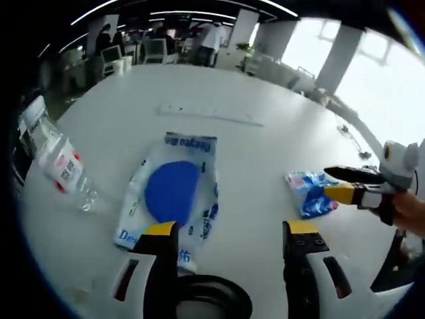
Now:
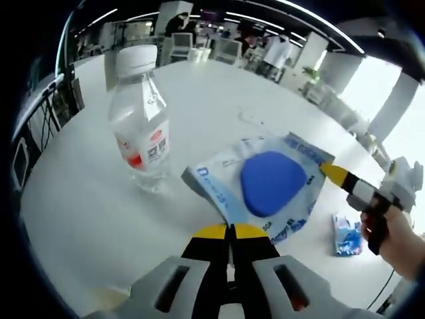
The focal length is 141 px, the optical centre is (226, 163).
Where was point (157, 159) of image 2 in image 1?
[72, 180]
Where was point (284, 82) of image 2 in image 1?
[219, 64]
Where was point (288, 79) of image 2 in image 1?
[222, 59]
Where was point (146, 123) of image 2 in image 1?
[50, 153]
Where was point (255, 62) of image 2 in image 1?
[188, 53]
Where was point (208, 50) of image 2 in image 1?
[130, 58]
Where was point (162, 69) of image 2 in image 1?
[91, 90]
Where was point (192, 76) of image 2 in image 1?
[115, 88]
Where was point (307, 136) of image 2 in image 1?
[237, 105]
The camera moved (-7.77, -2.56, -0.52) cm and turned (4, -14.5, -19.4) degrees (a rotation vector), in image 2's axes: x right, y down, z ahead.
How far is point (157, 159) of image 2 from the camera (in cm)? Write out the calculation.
In image 1: (72, 180)
Lens distortion: too large to triangulate
Depth ~ 13.2 cm
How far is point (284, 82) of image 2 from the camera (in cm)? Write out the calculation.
In image 1: (219, 64)
Lens distortion: too large to triangulate
Depth ~ 237.7 cm
